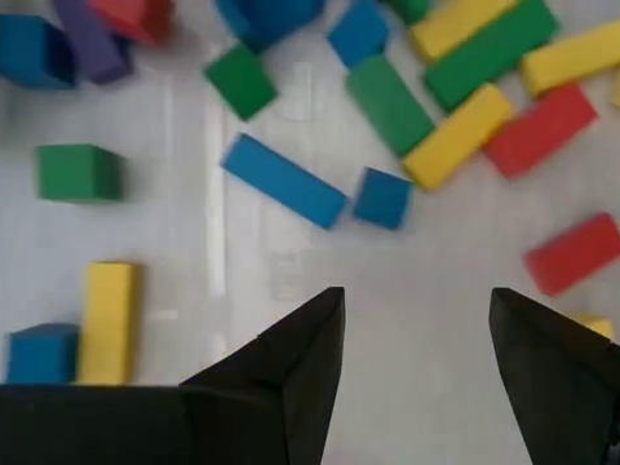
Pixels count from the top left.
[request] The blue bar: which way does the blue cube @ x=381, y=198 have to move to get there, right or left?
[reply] left
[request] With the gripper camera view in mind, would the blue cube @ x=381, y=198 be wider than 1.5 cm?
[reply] yes
